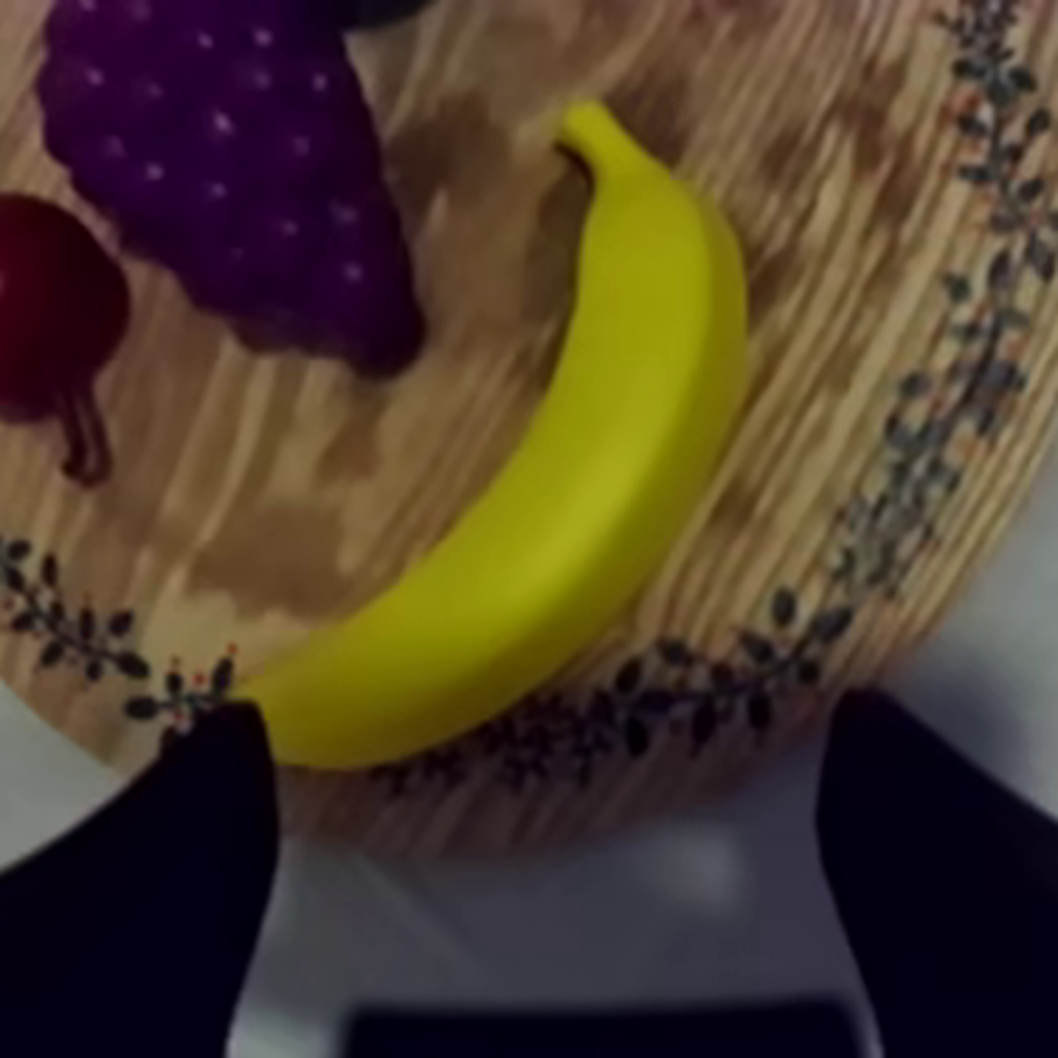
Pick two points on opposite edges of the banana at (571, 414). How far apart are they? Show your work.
True size ≈ 13.5 cm
Edges: (372, 767), (695, 197)
Size in the image = √((695 - 372)² + (767 - 197)²) = 655 px
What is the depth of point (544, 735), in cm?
23.3
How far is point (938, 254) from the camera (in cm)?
22.6
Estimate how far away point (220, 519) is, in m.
0.254
